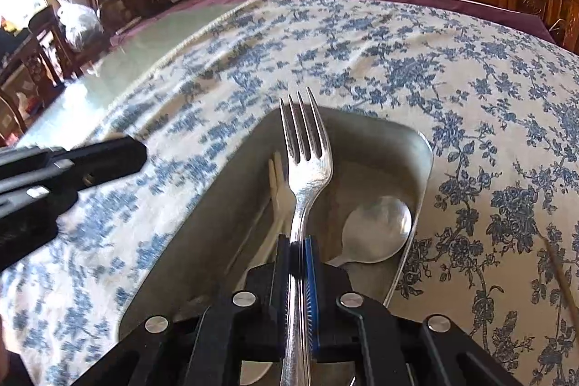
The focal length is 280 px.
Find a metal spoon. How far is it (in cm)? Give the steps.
Pixel: (378, 229)
Opposite edges: (361, 262), (391, 196)
Apparent size = √((391 − 361)² + (262 − 196)²) = 72 px
Actual size ≈ 4.9 cm
Distance from the camera = focal length × actual size ÷ apparent size = 280 × 4.9 ÷ 72 = 19.1 cm
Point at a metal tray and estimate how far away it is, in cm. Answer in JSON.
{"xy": [380, 156], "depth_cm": 20.4}
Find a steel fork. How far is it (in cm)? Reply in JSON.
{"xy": [309, 169], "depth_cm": 15.0}
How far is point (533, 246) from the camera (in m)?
0.153
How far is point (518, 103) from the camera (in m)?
0.249
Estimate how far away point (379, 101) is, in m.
0.278
